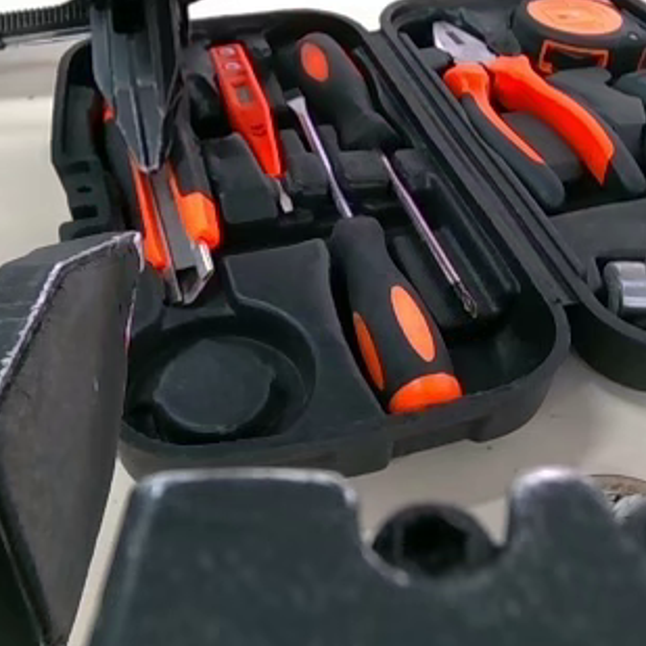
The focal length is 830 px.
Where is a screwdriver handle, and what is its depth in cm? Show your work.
Pixel: (402, 350)
Opposite edges: (353, 326), (422, 301)
Span in pixels = sqrt((422 - 353)**2 + (326 - 301)**2) = 73 px
Physical span ~ 2.3 cm
Distance from the camera = focal length * physical span / span in pixels = 830 * 2.3 / 73 = 26.2 cm
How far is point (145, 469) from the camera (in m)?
0.214
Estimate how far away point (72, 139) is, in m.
0.315
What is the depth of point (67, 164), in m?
0.297
